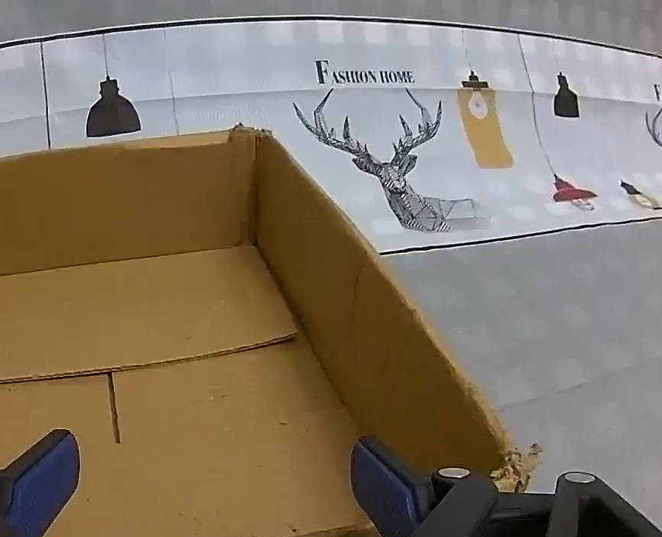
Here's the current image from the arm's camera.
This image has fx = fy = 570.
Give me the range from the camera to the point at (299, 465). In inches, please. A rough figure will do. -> approximately 11 inches
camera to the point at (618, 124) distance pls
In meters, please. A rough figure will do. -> approximately 0.80 meters
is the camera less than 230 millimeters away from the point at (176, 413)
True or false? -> false
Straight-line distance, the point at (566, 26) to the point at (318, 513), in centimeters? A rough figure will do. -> approximately 78 centimeters
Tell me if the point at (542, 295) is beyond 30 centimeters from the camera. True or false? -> true
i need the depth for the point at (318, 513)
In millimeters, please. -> approximately 252 millimeters
